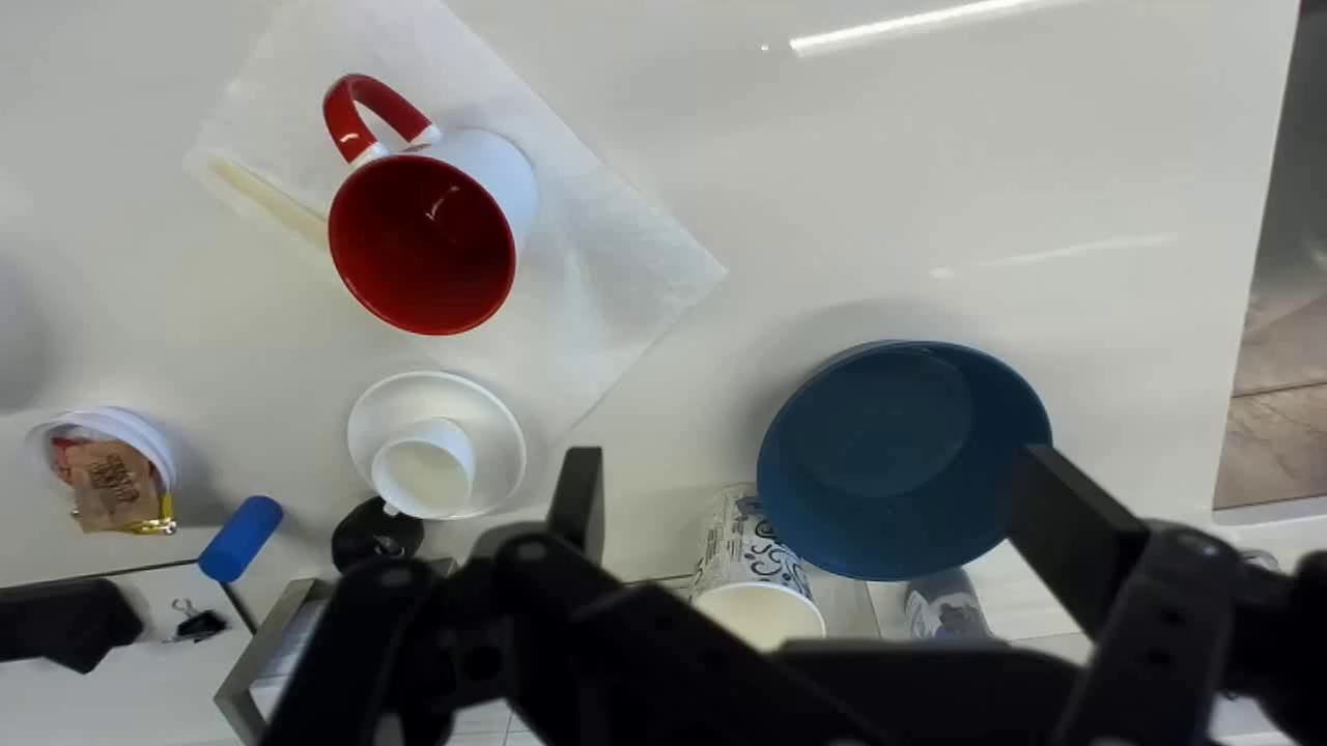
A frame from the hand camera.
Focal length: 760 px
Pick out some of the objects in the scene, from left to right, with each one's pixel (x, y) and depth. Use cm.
1. white cup with packets: [118, 472], 52.6 cm
2. blue cylinder: [228, 554], 51.5 cm
3. white saucer: [395, 402], 50.5 cm
4. small white cup: [426, 469], 52.2 cm
5. red and white mug: [428, 236], 44.2 cm
6. white paper napkin: [603, 271], 47.2 cm
7. small white cup: [746, 580], 45.0 cm
8. blue bowl: [895, 460], 53.4 cm

